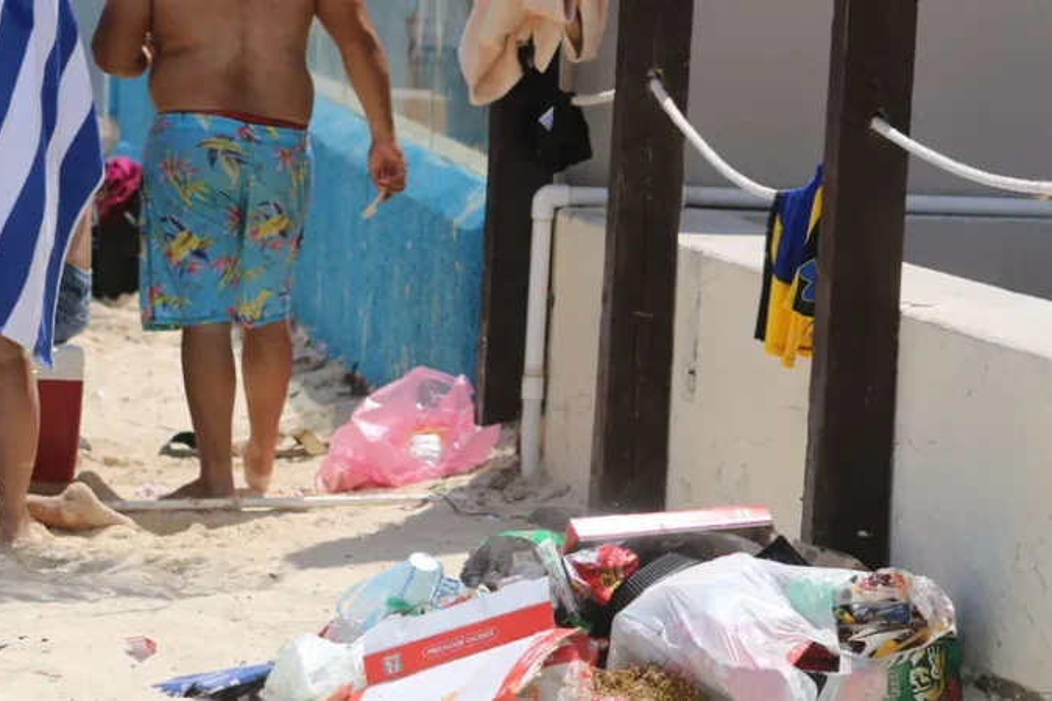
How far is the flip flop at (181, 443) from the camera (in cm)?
1272.1
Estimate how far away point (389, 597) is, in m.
7.11
